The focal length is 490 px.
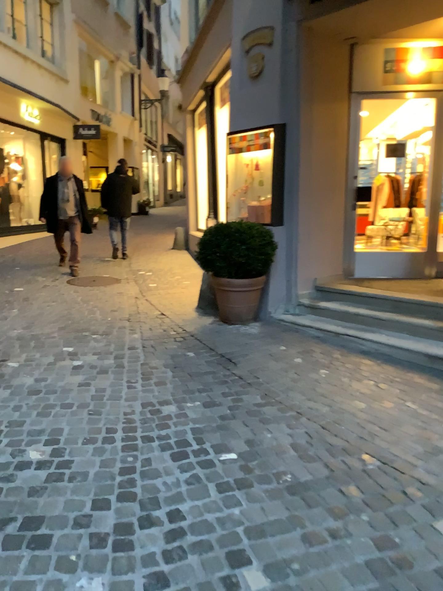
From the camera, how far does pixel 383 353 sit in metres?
3.91

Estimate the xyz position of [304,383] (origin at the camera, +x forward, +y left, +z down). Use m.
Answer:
(3.38, -0.58, 0.65)

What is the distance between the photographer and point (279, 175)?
480cm

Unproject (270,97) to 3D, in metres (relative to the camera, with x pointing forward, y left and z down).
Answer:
(4.77, -0.48, -1.88)

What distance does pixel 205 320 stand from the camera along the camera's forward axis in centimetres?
484

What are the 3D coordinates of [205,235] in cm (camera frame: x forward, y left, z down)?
(466, 15, -51)

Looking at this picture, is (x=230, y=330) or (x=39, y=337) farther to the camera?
(x=230, y=330)

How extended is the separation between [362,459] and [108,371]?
186cm

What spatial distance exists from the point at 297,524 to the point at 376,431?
966 millimetres

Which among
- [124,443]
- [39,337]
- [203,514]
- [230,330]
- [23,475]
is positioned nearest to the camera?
[203,514]

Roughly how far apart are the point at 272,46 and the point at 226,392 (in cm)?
344

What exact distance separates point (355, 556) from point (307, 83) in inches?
169

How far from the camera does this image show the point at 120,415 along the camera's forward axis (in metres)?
2.82

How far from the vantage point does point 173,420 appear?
2.79 meters

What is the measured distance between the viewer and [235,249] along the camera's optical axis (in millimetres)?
4492

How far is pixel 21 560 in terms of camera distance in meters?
1.71

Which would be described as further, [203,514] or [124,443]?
[124,443]

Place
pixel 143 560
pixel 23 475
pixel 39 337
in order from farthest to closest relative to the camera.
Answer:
pixel 39 337 → pixel 23 475 → pixel 143 560

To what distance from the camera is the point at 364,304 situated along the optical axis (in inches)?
181

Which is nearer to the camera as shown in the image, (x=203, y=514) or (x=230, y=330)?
(x=203, y=514)

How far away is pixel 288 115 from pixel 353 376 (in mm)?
2573

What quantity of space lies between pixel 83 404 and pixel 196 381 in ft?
2.59

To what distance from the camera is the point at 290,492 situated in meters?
2.15
